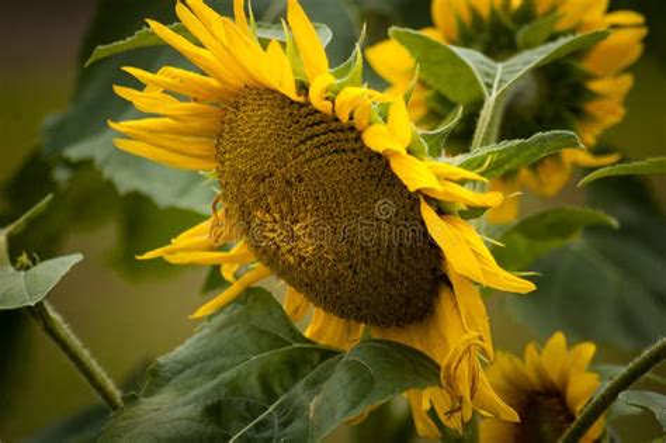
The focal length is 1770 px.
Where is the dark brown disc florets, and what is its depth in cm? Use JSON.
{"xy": [325, 210], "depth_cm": 92.7}
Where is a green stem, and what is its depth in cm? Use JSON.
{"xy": [76, 353], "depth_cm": 99.2}
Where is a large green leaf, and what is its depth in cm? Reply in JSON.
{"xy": [516, 152], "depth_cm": 91.7}
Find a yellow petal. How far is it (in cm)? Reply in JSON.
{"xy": [184, 83], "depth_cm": 96.7}
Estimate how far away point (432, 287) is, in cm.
95.7
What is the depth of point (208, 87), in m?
0.968
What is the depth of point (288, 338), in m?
0.993
